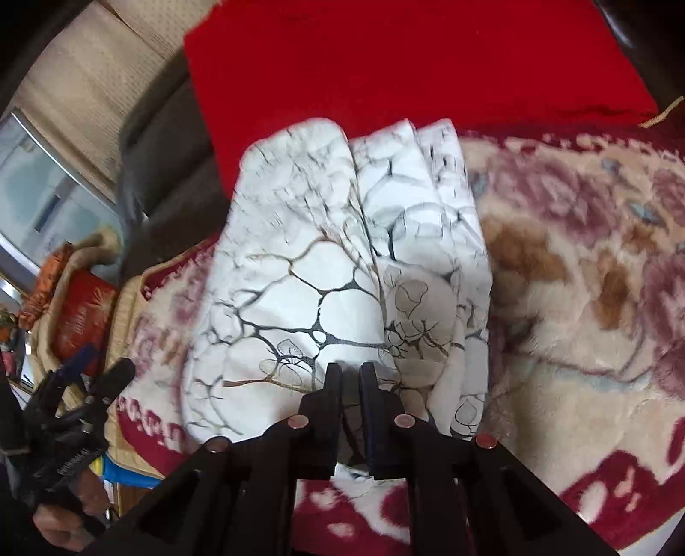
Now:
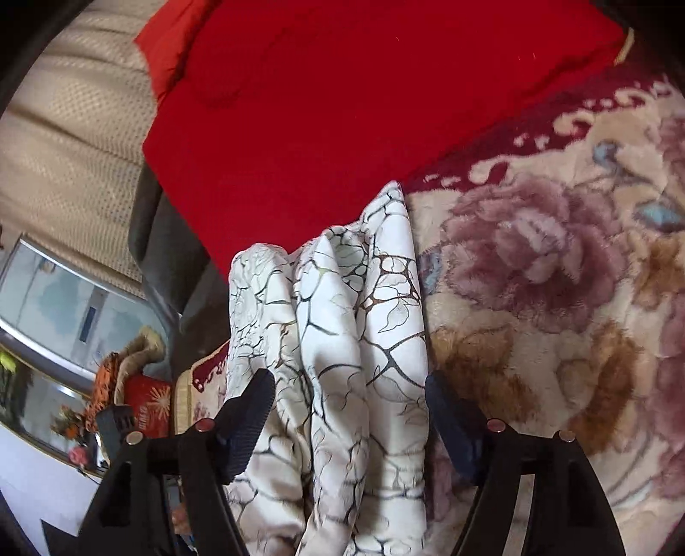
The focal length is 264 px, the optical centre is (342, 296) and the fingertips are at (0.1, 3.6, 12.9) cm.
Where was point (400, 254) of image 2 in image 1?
[459, 159]
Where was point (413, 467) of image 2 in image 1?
[484, 308]
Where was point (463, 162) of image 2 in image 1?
[499, 134]
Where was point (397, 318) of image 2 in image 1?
[462, 193]
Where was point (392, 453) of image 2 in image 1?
[467, 290]
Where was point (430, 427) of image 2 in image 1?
[492, 276]
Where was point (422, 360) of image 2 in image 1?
[479, 230]
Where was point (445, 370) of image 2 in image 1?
[495, 244]
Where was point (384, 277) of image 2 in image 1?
[448, 167]
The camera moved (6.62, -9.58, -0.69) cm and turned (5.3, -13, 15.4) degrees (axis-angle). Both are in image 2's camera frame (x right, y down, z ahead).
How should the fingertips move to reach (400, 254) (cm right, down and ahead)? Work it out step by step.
In image 1: (459, 159)
Lens distortion: too large to triangulate
Estimated depth ≈ 17.9 cm
Right of the camera = (x − centre x) × depth ÷ focal length = (400 − 342) × 17.9 ÷ 264 = 3.9 cm
Down from the camera = (y − centre y) × depth ÷ focal length = (254 − 296) × 17.9 ÷ 264 = -2.8 cm
From the fingertips = (right, down, depth) − fingertips = (3.9, -2.8, 17.9) − (0.1, 3.6, 12.9) = (3.8, -6.4, 5.0) cm
Between the fingers? no
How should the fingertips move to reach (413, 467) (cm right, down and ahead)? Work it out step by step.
In image 1: (484, 308)
Lens distortion: too large to triangulate
Estimated depth ≈ 11.2 cm
Right of the camera ≈ 3.6 cm
Down from the camera ≈ 8.9 cm
From the fingertips = (right, down, depth) − fingertips = (3.6, 8.9, 11.2) − (0.1, 3.6, 12.9) = (3.5, 5.3, -1.7) cm
Between the fingers? no
